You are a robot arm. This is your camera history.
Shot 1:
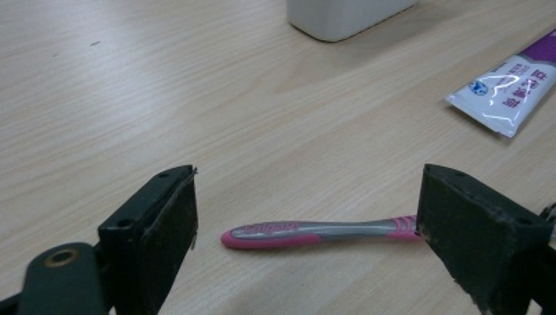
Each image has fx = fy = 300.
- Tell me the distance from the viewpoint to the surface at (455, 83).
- Maybe 22.8 cm.
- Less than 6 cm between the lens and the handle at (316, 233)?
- No.
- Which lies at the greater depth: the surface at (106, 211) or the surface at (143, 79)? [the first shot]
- Looks like the surface at (143, 79).
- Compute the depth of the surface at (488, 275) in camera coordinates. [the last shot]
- 6.8 cm, roughly.
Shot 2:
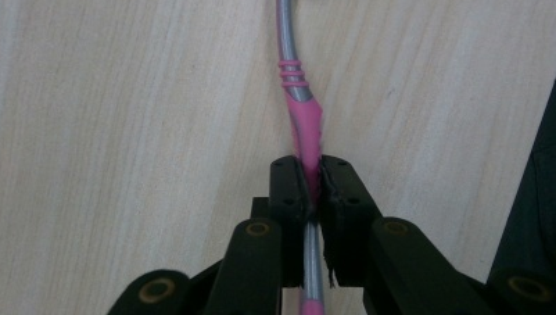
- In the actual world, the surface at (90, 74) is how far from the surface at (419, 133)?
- Straight line: 12.1 cm.
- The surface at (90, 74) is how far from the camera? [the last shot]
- I'd estimate 10.8 cm.
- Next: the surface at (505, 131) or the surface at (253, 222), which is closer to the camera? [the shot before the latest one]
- Pretty sure it's the surface at (253, 222).
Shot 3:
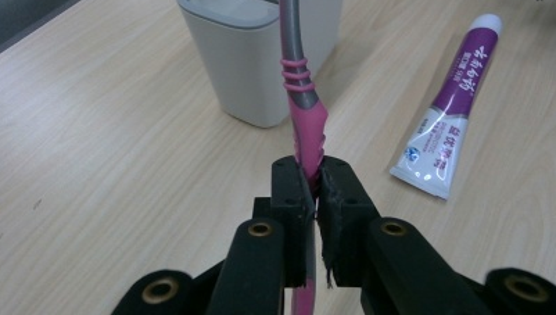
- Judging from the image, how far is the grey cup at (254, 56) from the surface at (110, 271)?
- 18.7 cm
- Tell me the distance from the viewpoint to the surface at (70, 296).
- Roughly 21.6 cm.
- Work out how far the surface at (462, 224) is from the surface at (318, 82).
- That's roughly 17.8 cm.
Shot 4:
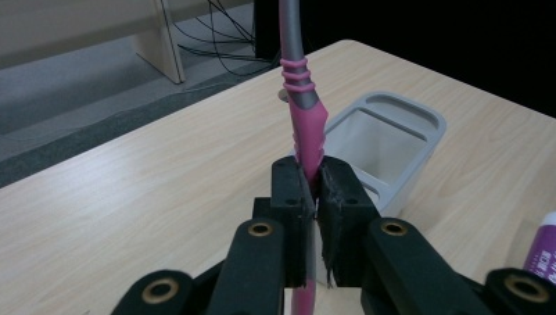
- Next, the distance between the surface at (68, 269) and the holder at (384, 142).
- It's about 31.7 cm.
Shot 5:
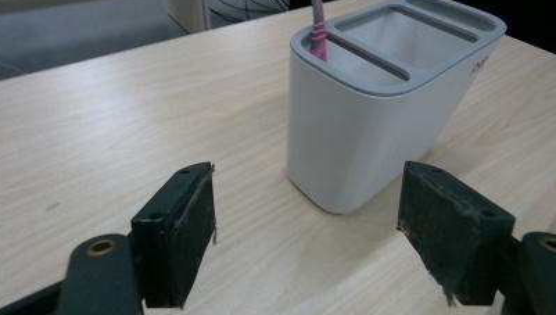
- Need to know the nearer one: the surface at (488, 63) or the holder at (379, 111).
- The nearer one is the holder at (379, 111).
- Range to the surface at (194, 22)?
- Maybe 166.6 cm.
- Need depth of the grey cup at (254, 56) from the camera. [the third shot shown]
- Around 19.8 cm.
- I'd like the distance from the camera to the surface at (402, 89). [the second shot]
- It's 10.9 cm away.
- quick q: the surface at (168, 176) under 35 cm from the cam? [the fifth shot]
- Yes.
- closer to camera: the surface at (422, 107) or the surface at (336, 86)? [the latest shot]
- The nearer one is the surface at (336, 86).
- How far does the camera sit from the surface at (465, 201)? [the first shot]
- 7.6 cm or so.
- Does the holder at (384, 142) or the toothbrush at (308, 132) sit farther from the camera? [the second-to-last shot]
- Farther: the holder
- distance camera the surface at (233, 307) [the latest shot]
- I'd say 17.7 cm.
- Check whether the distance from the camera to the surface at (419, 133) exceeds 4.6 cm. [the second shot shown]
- Yes.
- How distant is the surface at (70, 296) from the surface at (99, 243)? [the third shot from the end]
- Around 3.9 cm, point to point.
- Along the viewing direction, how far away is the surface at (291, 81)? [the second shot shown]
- It's about 10.5 cm away.
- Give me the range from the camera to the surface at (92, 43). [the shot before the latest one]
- Estimated at 132.4 cm.
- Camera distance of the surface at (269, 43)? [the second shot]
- Somewhere near 10.7 cm.
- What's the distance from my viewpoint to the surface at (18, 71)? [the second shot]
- Its depth is about 10.7 cm.
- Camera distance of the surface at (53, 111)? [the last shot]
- The camera is 29.3 cm from the surface at (53, 111).
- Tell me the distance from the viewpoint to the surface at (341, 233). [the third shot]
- Somewhere near 7.4 cm.
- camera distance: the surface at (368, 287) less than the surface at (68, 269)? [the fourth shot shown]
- Yes.
